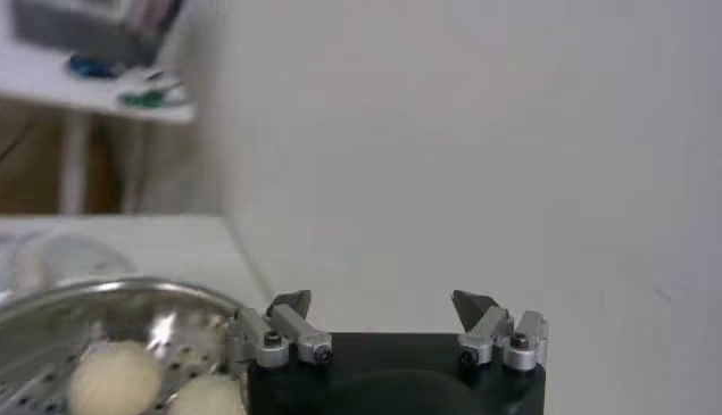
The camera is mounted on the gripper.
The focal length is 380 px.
Tell me the distance from the viewpoint to the steamer seen at [100, 297]. In mm, please. -> 390
Tell me the distance from the viewpoint to the spot at pixel [373, 243]. In mm, please. -> 546
Tell me the distance from the viewpoint to the spot at pixel [83, 287]. In mm, please. -> 380
